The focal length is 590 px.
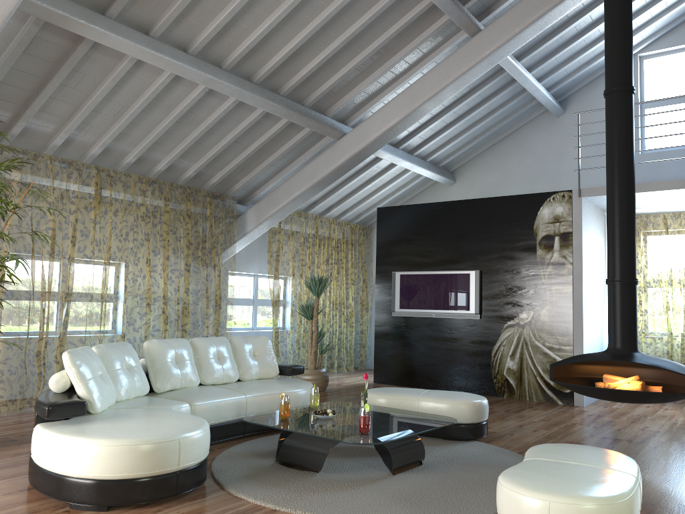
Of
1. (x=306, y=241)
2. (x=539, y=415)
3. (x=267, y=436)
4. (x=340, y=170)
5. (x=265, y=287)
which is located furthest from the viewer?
(x=306, y=241)

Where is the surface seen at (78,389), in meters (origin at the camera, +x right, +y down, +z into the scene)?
(-1.66, 0.83, 3.74)

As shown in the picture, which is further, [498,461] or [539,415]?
[539,415]

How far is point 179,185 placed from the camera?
12.1 m

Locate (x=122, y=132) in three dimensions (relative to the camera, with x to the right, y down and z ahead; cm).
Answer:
(-234, -132, 633)

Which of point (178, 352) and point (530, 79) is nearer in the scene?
point (178, 352)

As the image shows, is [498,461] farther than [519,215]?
No

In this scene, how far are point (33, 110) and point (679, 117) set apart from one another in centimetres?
807

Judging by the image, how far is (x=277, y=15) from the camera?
5.50 meters

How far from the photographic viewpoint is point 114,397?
4.09 metres

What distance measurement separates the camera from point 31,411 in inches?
230

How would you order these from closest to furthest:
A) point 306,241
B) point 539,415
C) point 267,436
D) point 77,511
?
point 77,511 → point 267,436 → point 539,415 → point 306,241

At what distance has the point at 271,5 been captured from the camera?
545cm

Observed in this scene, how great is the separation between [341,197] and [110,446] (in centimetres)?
690

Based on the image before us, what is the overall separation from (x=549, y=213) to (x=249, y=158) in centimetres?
385

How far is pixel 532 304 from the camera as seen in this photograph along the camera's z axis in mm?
7444

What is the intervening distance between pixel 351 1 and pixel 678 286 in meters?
10.1

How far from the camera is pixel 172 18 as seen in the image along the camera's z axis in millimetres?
5107

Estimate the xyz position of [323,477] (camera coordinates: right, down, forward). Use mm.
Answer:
(-121, 1403, 3777)

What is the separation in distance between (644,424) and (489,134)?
5.07 meters

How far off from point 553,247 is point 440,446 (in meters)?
3.61

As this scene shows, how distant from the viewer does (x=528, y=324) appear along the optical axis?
24.4 feet

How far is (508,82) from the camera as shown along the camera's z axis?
8167mm
